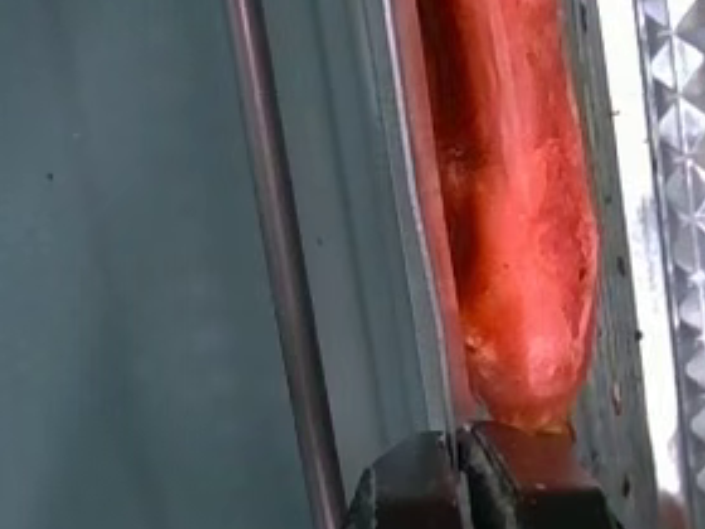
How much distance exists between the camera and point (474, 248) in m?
0.101

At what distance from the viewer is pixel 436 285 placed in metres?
0.101

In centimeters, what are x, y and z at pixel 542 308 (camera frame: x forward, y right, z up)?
(10.0, 1.9, -0.5)

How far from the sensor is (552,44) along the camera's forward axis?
0.107 metres

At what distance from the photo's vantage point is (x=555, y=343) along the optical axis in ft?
0.328

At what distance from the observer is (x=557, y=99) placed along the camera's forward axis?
0.349 ft

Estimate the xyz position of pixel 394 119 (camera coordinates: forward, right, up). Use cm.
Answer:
(10.5, 0.4, 1.5)

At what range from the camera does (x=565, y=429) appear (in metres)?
0.110

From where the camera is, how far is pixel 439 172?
105 millimetres

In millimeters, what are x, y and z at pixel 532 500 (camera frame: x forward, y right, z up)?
(72, 13, -18)

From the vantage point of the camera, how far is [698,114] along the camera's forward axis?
1.002 ft

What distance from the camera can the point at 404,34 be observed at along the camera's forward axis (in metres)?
0.105
